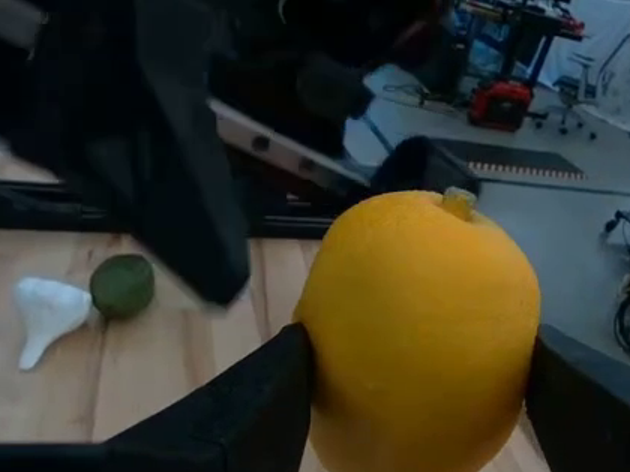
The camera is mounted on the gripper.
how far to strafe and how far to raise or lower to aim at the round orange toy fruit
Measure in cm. The planar move that aligns the end effector with the round orange toy fruit is 0.3 cm left and 1.2 cm up.
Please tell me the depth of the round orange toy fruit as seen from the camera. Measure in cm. Along the camera's viewing axis, the round orange toy fruit is 8.6 cm out.
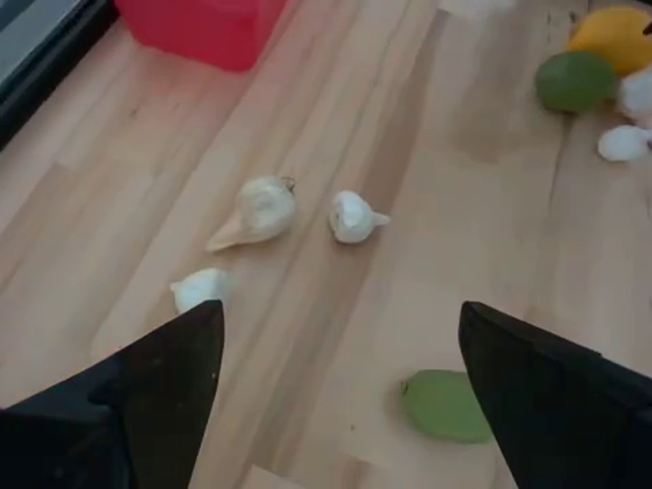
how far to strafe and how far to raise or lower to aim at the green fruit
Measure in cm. The planar move that aligns the end effector with the green fruit is 6.5 cm right and 10.5 cm down.
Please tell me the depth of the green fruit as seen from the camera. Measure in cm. Along the camera's viewing axis, the green fruit is 23.7 cm out.
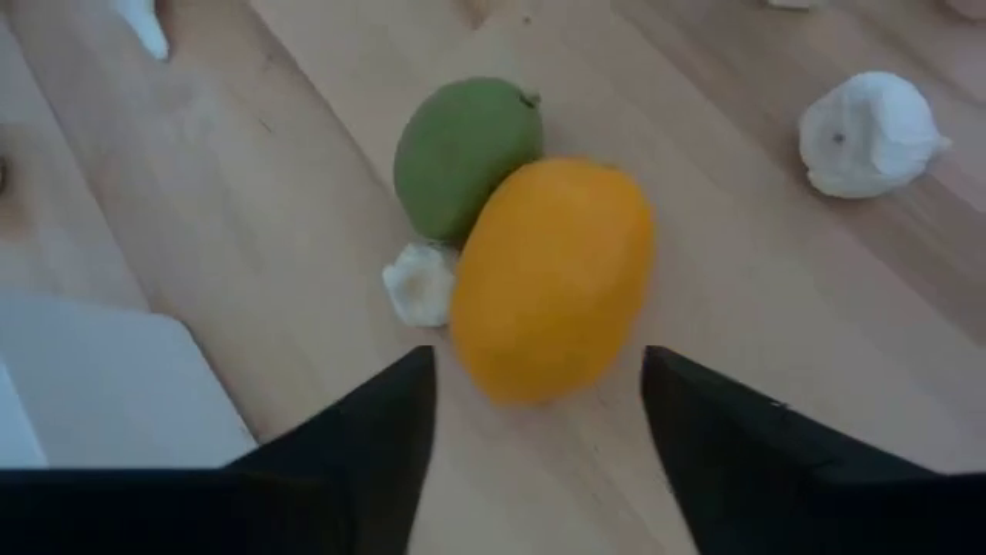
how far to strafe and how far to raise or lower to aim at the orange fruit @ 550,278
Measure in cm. The planar move that aligns the end effector with the orange fruit @ 550,278 is 0.3 cm right and 0.9 cm up.
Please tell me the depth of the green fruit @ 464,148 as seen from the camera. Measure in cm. Along the camera's viewing axis, the green fruit @ 464,148 is 16.3 cm out.
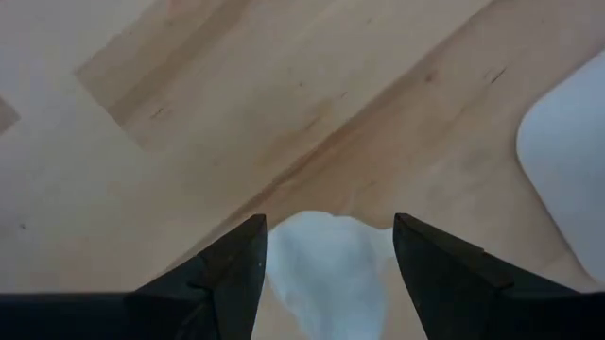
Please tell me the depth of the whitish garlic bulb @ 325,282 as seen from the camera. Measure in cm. Along the camera's viewing axis, the whitish garlic bulb @ 325,282 is 15.8 cm out.
